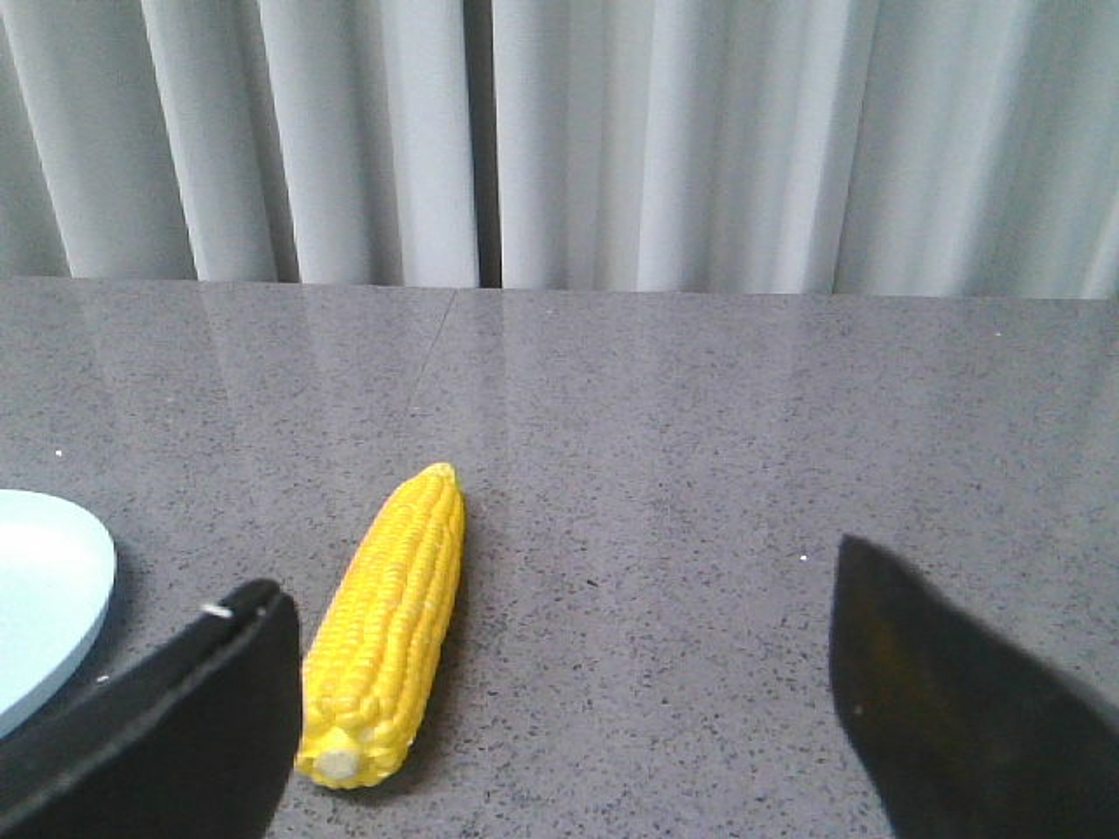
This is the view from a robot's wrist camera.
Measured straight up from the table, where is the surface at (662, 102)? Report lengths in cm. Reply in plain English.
It's 15.1 cm up.
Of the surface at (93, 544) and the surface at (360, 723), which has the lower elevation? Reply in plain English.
The surface at (93, 544) is lower.
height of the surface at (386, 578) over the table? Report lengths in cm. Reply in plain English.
Its height is 5.0 cm.
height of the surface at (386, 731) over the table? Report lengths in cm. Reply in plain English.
It's 3.5 cm up.
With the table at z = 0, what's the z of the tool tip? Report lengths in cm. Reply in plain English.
I'd estimate 19.6 cm.
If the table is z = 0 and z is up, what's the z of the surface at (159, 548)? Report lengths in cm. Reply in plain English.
It's 0.0 cm up.
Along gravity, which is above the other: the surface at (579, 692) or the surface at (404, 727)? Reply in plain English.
The surface at (404, 727) is higher.
